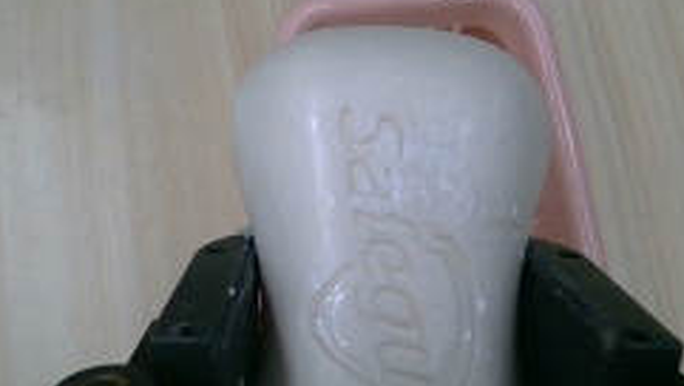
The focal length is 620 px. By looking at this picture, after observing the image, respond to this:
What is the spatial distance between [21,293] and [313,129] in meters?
0.156

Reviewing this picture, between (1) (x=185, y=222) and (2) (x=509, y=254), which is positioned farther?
(1) (x=185, y=222)

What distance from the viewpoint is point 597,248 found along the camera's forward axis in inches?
6.94

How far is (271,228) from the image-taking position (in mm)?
75

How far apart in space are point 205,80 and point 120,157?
1.53 inches

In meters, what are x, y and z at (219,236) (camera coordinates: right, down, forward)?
(-0.040, 0.014, 0.200)

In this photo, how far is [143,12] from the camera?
218mm

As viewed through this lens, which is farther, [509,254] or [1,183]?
[1,183]

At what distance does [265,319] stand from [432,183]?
0.027 m

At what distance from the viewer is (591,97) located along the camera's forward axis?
22.4 centimetres

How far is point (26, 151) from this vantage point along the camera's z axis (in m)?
0.201

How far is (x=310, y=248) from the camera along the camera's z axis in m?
0.071

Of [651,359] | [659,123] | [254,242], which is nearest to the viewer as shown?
[651,359]

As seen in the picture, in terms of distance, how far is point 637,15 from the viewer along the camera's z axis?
9.24 inches

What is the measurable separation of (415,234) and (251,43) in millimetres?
163

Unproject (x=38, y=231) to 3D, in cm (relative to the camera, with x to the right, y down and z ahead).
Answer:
(-9.8, 1.2, 19.5)

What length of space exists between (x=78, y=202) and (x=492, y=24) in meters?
0.143

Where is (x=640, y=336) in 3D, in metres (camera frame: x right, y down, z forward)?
(0.031, 0.015, 0.064)

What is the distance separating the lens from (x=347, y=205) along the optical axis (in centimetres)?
7.1

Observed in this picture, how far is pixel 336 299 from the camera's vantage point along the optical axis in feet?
0.226

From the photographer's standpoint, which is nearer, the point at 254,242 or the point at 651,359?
the point at 651,359

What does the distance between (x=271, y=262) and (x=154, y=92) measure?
153mm

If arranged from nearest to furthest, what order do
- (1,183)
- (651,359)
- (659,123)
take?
1. (651,359)
2. (1,183)
3. (659,123)
